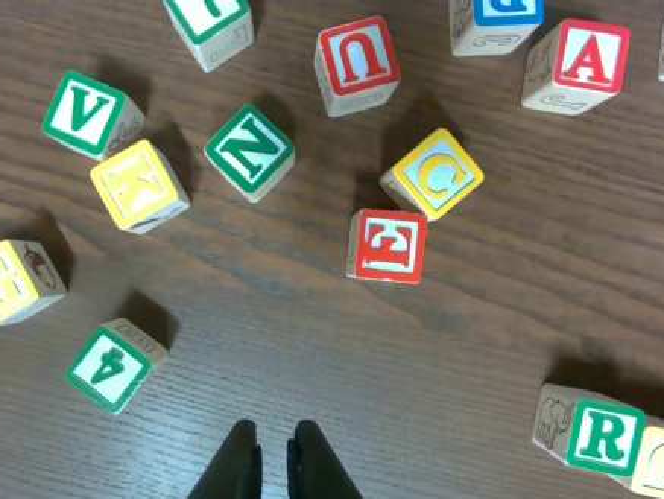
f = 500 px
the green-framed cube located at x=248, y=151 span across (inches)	1.3
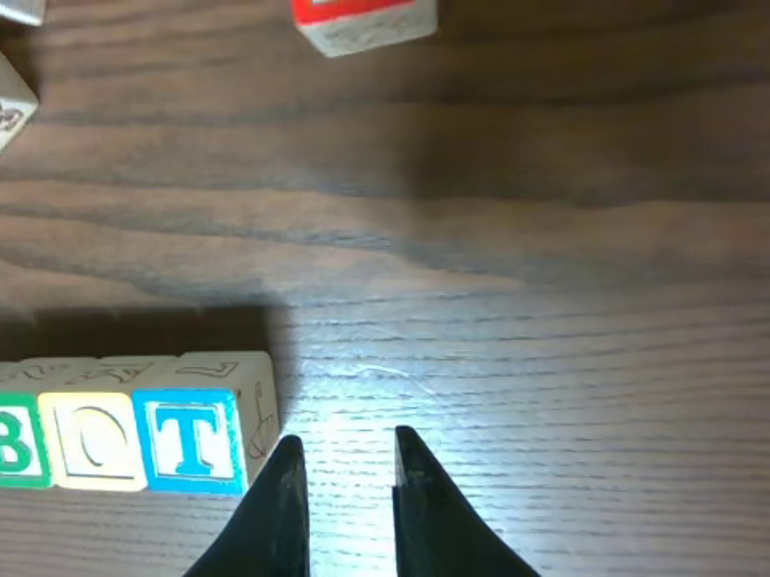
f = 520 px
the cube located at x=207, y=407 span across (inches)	1.6
